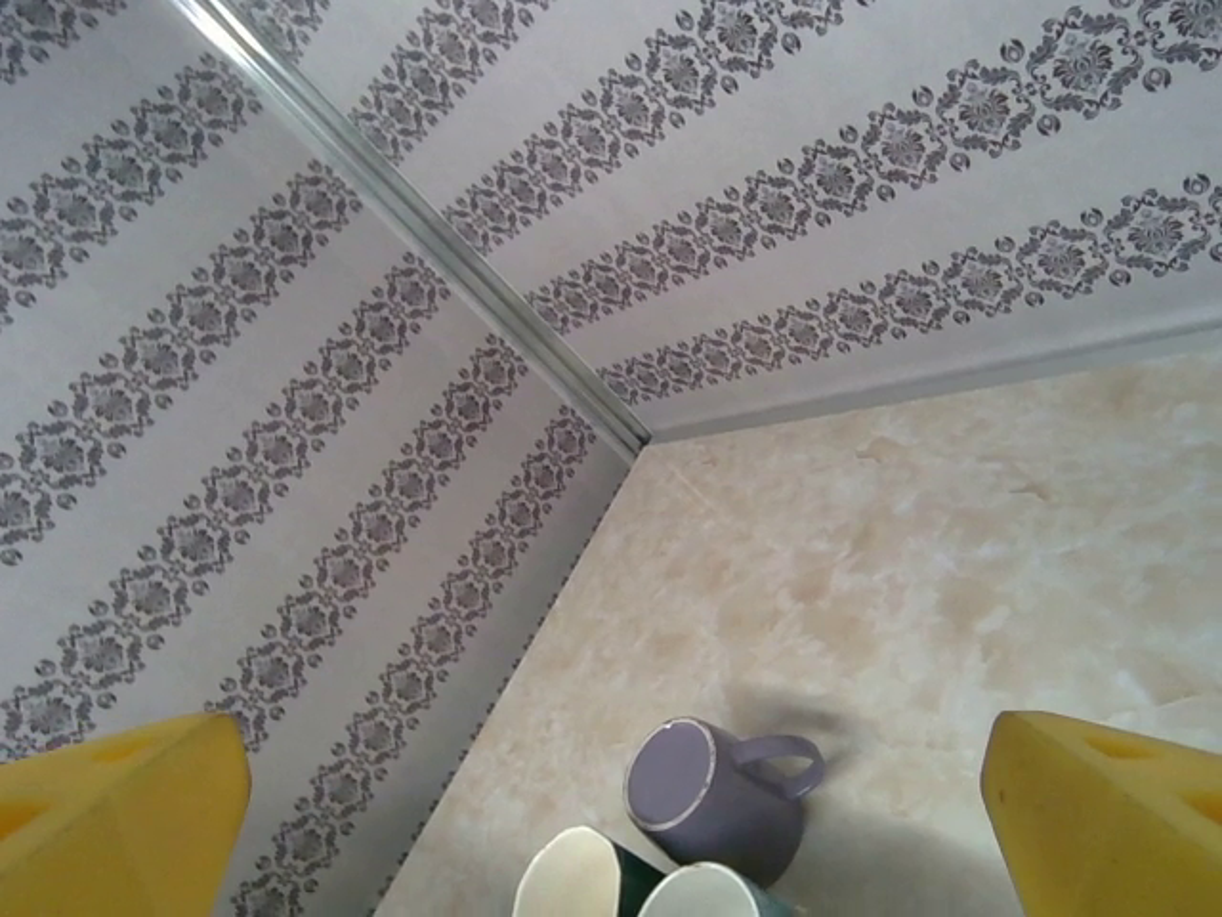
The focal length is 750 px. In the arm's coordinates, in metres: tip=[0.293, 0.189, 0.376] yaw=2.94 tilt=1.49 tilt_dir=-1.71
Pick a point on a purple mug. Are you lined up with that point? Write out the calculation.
Purple mug: pixel (707, 797)
Where the gripper would land if lowered straight down: below the image
Gap right in the image ≈ -0.160 m
Gap up in the image ≈ 0.210 m
Image right, in the arm's axes = (cos(yaw), sin(yaw)) = (cos(2.94), sin(2.94)) = (-0.980, 0.200)
Image up, in the arm's axes = (-sin(yaw), cos(yaw)) = (-0.200, -0.980)
Move = gap right · image right + gap up · image up = -0.160 · (-0.980, 0.200) + 0.210 · (-0.200, -0.980) = (0.115, -0.238) m
Target = tip + move = (0.293, 0.189) + (0.115, -0.238) = (0.408, -0.049) m
Distance to move = √(0.115² + (-0.238)²) = 0.264 m
Lined up (within 0.02 m)? 0.264 ≥ 0.02, so no
